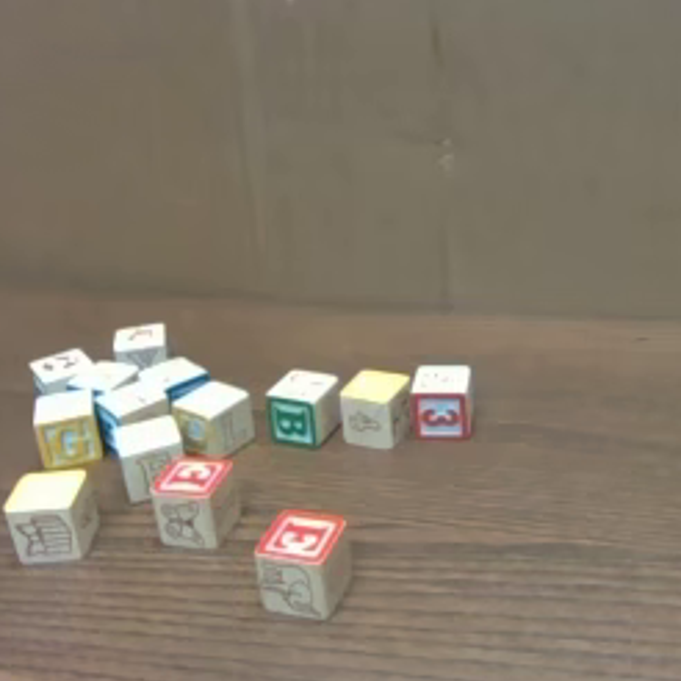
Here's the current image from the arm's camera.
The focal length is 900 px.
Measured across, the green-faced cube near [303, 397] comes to 3.7cm.
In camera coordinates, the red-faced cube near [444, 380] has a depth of 49.1cm.
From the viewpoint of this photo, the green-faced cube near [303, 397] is 48.7cm away.
